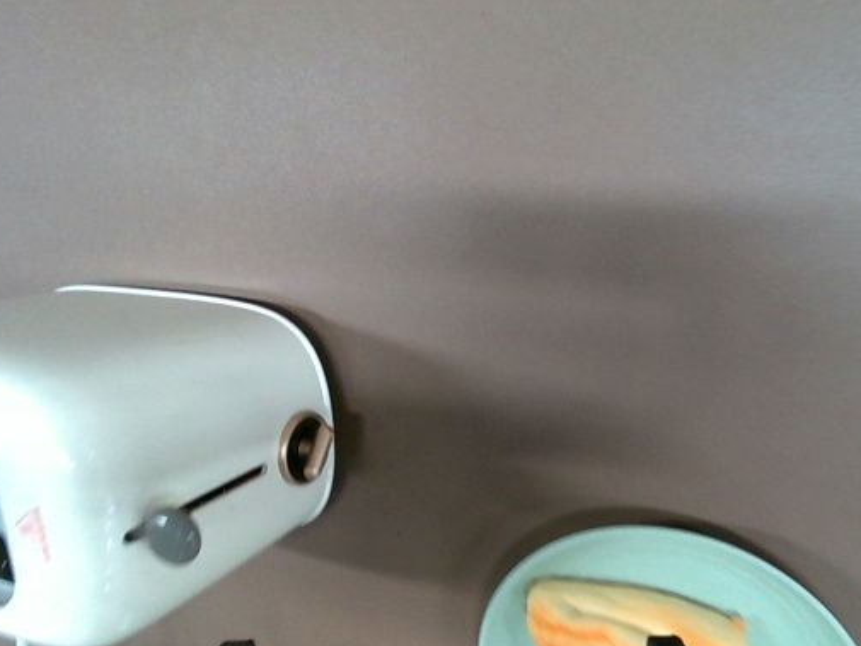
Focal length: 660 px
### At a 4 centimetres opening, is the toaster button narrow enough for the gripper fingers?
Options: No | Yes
Yes

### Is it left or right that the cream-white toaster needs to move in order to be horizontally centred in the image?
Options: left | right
right

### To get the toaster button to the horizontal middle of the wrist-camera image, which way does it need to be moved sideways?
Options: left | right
right

